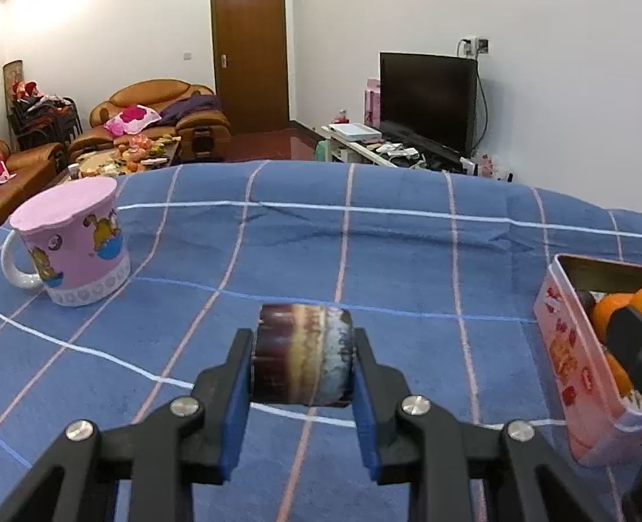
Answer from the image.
<question>Looking at this photo, what's the depth of the spot at 505,21?</question>
<answer>1.10 meters.</answer>
<question>Which is farther out, the spot at 366,121 or the spot at 486,52?</question>
<answer>The spot at 366,121.</answer>
<question>Give me the depth of the spot at 488,138.</question>
<answer>1.44 meters.</answer>
<question>Which is farther away in this picture, the spot at 172,355 or the spot at 145,81?</question>
<answer>The spot at 145,81.</answer>
<question>What's the range from the camera to the spot at 27,241?</question>
<answer>0.20 meters.</answer>
<question>Measure how far the spot at 27,241 and the spot at 505,21 are from each other.</question>
<answer>1.70 meters.</answer>
<question>What's the 3D distance the spot at 145,81 to the spot at 488,138?</question>
<answer>3.47 meters.</answer>
